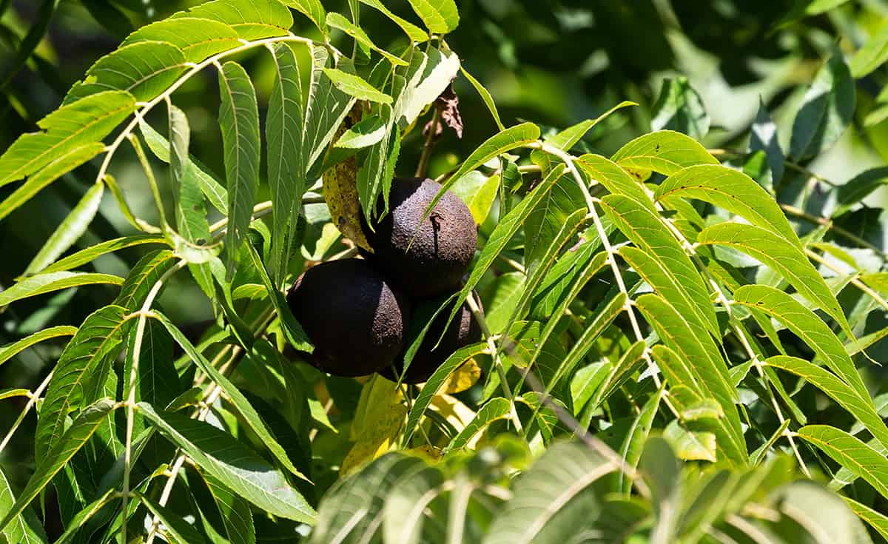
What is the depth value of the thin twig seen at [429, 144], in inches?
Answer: 28 inches
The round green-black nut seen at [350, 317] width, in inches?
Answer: 2 inches
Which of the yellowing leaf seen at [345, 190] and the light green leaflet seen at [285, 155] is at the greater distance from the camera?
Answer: the yellowing leaf
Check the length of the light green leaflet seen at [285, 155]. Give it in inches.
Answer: 3 inches
